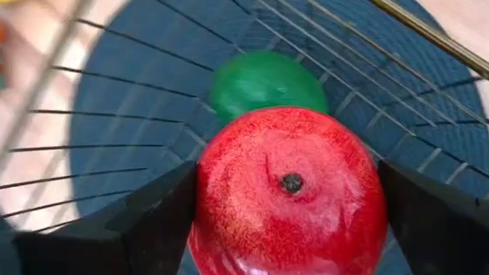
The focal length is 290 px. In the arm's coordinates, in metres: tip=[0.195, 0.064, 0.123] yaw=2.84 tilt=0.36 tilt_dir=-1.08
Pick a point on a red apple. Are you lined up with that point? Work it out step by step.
Red apple: at (288, 196)
Where the gripper would land: (286, 171)
Offset right in the image ~ 0.005 m
Offset up in the image ~ -0.002 m
Image right, in the arm's axes = (cos(yaw), sin(yaw)) = (cos(2.84), sin(2.84)) = (-0.955, 0.297)
Image up, in the arm's axes = (-sin(yaw), cos(yaw)) = (-0.297, -0.955)
Move = offset right * image right + offset up * image up = 0.005 * (-0.955, 0.297) + (-0.002) * (-0.297, -0.955) = (-0.004, 0.003) m
Goal = tip + move = (0.195, 0.064) + (-0.004, 0.003) = (0.191, 0.067) m
Distance to move = sqrt((-0.004)**2 + 0.003**2) = 0.005 m
Lined up (within 0.02 m)? 0.005 < 0.02, so yes
